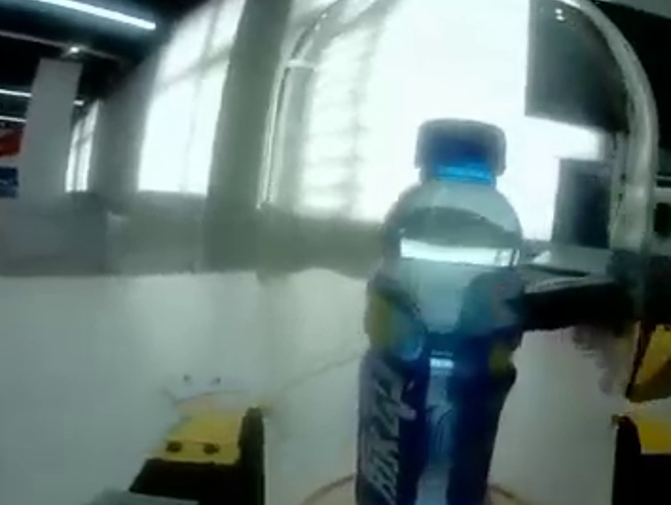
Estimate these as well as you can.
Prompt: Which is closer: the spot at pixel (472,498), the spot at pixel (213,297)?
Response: The spot at pixel (472,498)

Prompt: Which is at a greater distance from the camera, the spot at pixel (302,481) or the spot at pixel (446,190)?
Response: The spot at pixel (302,481)

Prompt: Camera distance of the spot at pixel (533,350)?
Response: 23.0 in

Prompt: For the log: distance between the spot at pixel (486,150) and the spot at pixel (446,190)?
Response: 0.9 in

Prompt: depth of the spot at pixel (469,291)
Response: 5.5 in

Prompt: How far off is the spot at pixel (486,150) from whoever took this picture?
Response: 5.7 in

